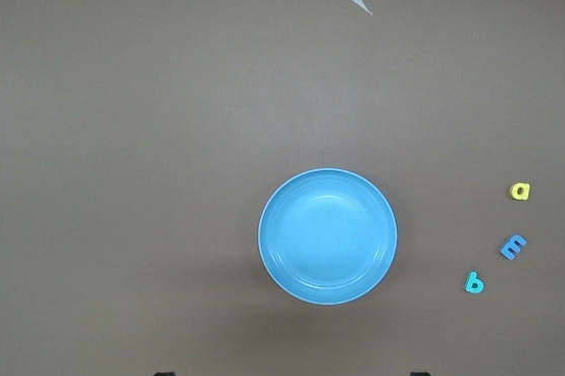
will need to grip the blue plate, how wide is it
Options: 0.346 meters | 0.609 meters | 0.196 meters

0.196 meters

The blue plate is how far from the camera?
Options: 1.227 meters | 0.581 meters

0.581 meters

